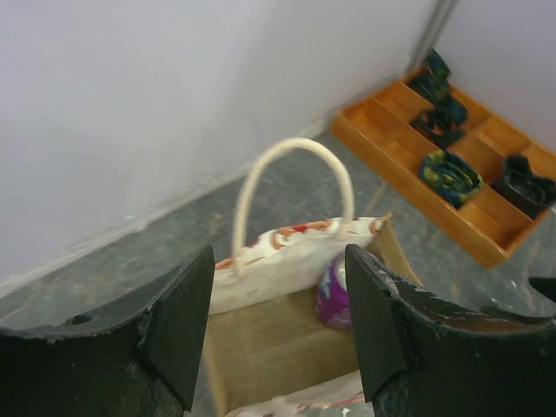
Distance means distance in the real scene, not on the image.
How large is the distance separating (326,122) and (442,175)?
221 mm

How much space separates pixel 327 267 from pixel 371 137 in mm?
315

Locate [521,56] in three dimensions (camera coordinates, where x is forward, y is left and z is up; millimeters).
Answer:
(562, -400, 255)

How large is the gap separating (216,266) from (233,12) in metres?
0.258

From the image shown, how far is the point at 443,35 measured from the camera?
64.3 centimetres

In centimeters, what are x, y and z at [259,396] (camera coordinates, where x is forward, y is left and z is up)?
(38.2, 2.7, -21.4)

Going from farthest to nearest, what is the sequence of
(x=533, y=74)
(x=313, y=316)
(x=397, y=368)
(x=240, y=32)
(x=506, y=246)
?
(x=533, y=74) → (x=506, y=246) → (x=313, y=316) → (x=240, y=32) → (x=397, y=368)

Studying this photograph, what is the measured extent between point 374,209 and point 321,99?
203mm

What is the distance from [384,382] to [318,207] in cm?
44.8

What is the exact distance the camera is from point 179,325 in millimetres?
98

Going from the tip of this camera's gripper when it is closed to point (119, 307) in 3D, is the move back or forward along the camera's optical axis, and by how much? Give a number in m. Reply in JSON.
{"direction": "back", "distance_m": 0.067}

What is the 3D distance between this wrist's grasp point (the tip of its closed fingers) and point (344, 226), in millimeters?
212

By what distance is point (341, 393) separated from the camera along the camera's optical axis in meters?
0.306

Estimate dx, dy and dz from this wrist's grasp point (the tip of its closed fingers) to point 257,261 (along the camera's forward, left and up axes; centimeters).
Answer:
(19.2, 2.3, -3.5)

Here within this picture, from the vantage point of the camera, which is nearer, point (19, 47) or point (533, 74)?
point (19, 47)

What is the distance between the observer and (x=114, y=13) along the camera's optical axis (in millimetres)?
280

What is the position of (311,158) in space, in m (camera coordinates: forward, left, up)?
(0.591, -0.049, 0.086)

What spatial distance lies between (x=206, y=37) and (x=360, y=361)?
34.3 centimetres

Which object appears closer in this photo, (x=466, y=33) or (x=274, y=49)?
(x=274, y=49)

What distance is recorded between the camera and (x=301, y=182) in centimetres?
55.9

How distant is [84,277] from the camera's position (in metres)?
0.436

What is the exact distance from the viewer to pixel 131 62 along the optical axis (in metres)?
0.318

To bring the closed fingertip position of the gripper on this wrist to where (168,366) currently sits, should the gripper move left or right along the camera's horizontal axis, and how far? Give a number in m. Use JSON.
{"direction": "left", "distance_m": 0.028}

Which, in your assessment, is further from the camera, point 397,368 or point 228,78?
point 228,78

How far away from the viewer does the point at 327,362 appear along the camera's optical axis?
409 mm

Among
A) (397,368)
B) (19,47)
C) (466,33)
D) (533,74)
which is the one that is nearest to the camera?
(397,368)

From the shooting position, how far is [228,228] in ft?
1.636
